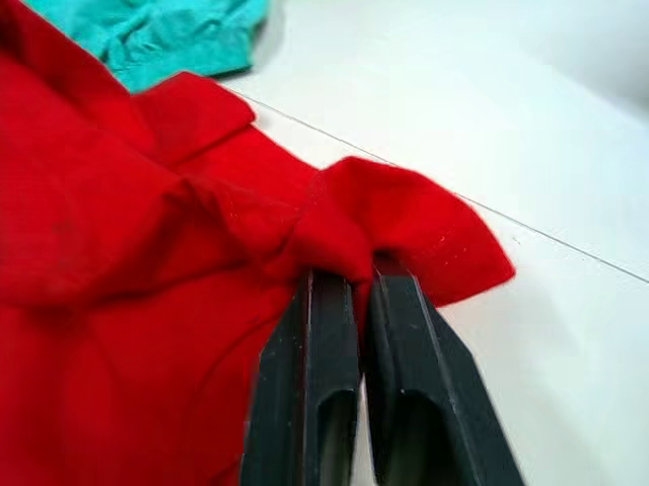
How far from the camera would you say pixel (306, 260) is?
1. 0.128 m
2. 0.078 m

2.

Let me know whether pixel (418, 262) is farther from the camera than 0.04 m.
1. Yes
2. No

1.

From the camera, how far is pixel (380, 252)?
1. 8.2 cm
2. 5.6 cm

1.

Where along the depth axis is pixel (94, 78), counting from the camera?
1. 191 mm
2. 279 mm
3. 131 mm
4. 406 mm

1.

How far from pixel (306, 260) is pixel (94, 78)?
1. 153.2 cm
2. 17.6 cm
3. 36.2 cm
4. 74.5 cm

2.

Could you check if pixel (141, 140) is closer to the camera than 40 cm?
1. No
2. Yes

2.

